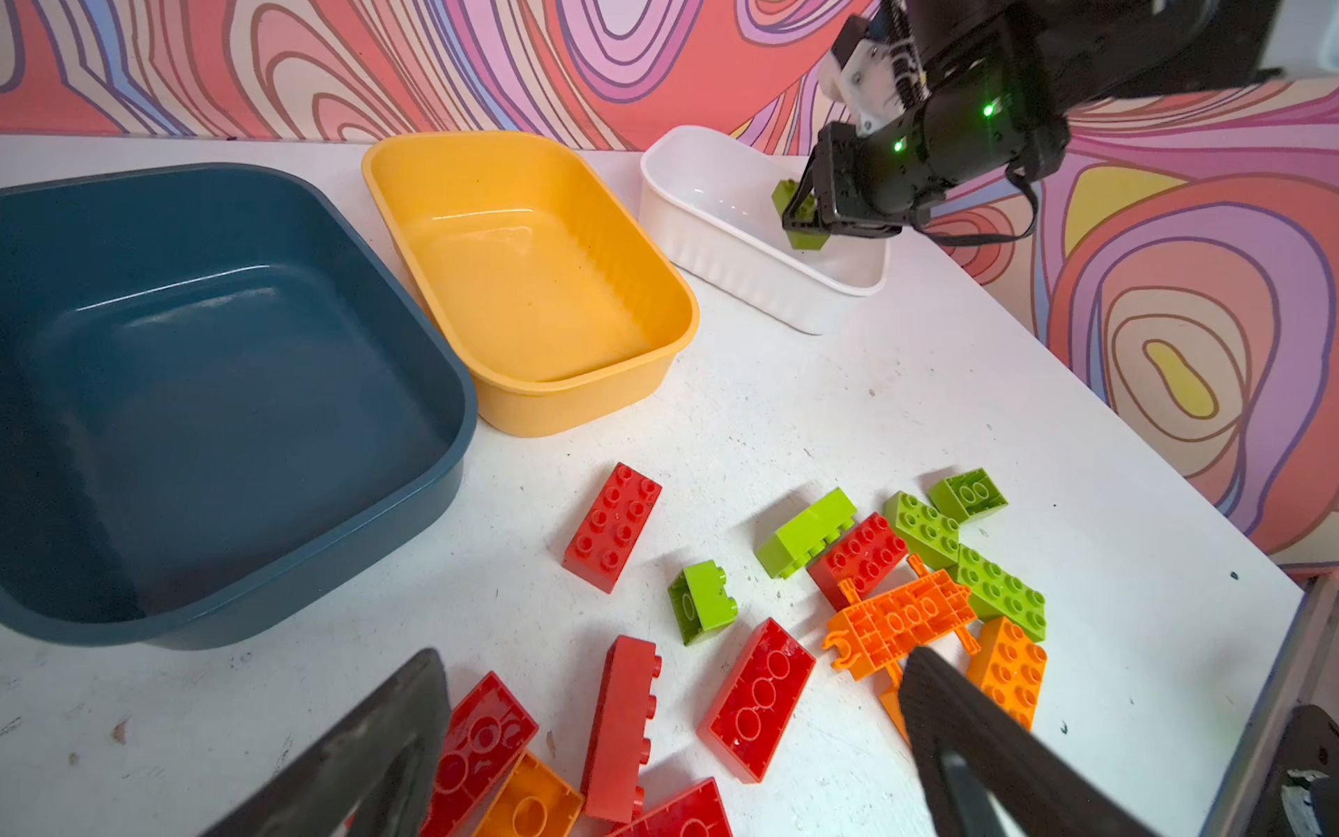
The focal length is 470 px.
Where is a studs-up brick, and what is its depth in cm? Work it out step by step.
Position in the image: (602, 545)
Edges: (584, 578), (642, 476)
Size in pixels = sqrt((642 - 584)**2 + (578 - 476)**2) = 117 px
True size ~ 6.5 cm
Distance from the camera = focal length * true size / size in pixels = 470 * 6.5 / 117 = 26.1 cm
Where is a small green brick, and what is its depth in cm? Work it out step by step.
Position in the image: (820, 524)
Edges: (765, 570), (849, 500)
Size in pixels = sqrt((849 - 765)**2 + (570 - 500)**2) = 109 px
True size ~ 7.0 cm
Distance from the camera = focal length * true size / size in pixels = 470 * 7.0 / 109 = 30.2 cm
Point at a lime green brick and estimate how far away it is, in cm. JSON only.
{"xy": [923, 527], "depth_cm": 33.1}
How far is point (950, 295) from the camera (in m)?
0.582
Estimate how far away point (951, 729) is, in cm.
7.8
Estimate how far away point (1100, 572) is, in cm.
38.1
